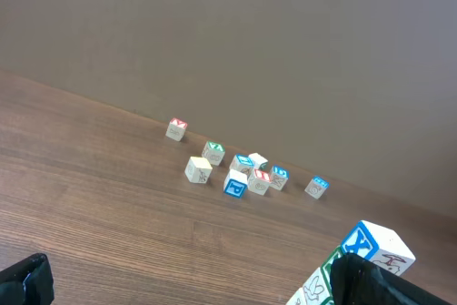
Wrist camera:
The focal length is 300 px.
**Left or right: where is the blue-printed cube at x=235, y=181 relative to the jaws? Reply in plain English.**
To center on the blue-printed cube at x=235, y=181, the arm must translate right.

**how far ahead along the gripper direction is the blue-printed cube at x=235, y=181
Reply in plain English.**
In the pointing direction, the distance still to close between the jaws and the blue-printed cube at x=235, y=181 is 13.3in.

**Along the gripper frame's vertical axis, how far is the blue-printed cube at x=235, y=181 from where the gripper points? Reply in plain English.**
The up/down offset of the blue-printed cube at x=235, y=181 from the tool axis, in the tool frame, is 6.2in down.

